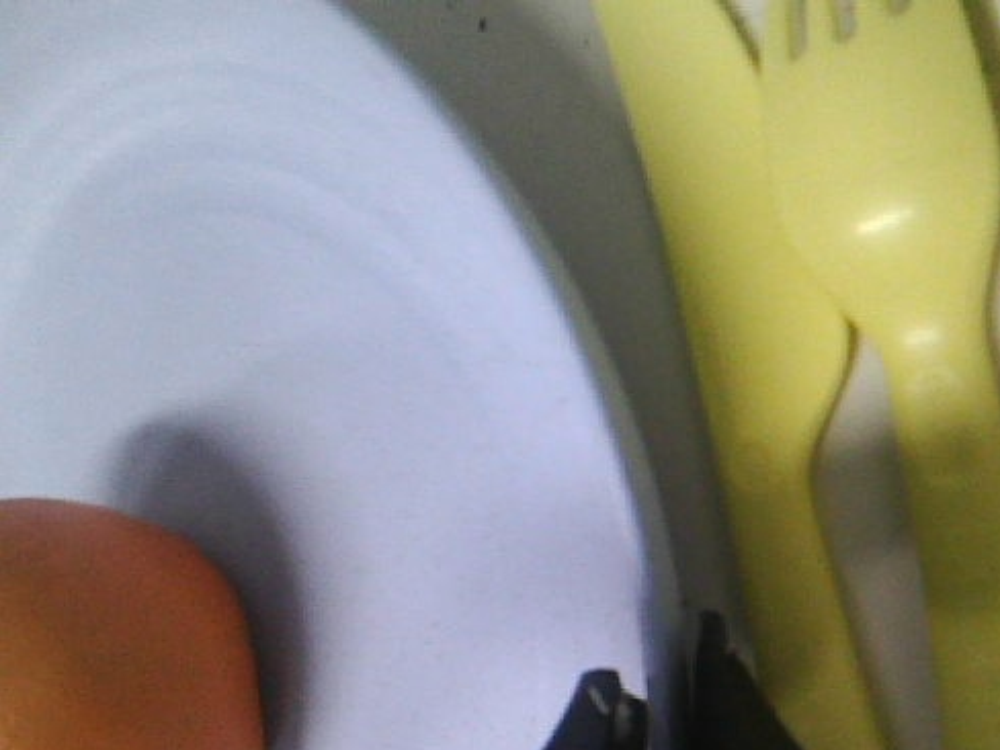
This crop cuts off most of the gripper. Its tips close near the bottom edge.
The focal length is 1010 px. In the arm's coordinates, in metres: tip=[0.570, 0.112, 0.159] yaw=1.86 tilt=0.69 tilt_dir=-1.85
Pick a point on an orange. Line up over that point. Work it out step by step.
Orange: at (101, 720)
Where the gripper would land: (672, 745)
Gap right in the picture ≈ -0.081 m
Gap up in the picture ≈ -0.002 m
Picture right, in the arm's axes = (cos(yaw), sin(yaw)) = (cos(1.86), sin(1.86)) = (-0.285, 0.958)
Picture up, in the arm's axes = (-sin(yaw), cos(yaw)) = (-0.958, -0.285)
Move = gap right × picture right + gap up × picture up = -0.081 × (-0.285, 0.958) + (-0.002) × (-0.958, -0.285) = (0.025, -0.077) m
New position = tip + move = (0.570, 0.112) + (0.025, -0.077) = (0.595, 0.035) m
Length of the move = √(0.025² + (-0.077)²) = 0.081 m
Lined up to begin with (within 0.02 m)? 0.081 ≥ 0.02, so no
